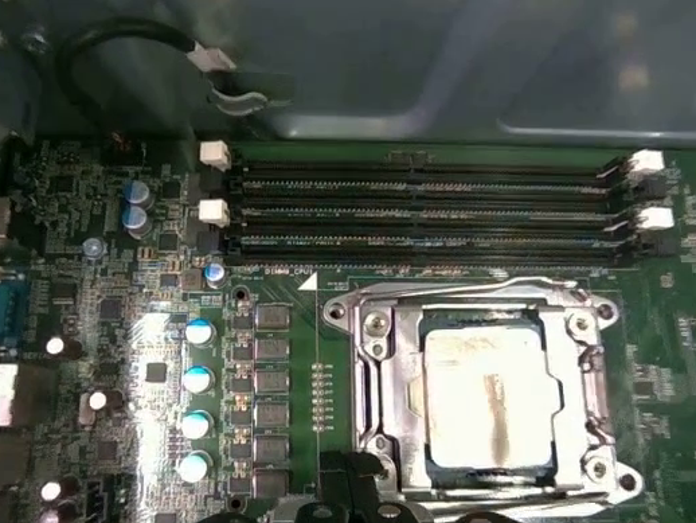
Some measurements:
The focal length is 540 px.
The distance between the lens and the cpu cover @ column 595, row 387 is 7.0 inches.
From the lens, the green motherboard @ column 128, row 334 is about 6.7 inches away.
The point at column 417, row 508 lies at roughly 4.8 inches from the camera.
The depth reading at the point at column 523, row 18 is 5.5 inches.
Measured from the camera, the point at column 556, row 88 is 6.8 inches away.
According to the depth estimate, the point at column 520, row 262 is 7.5 inches from the camera.
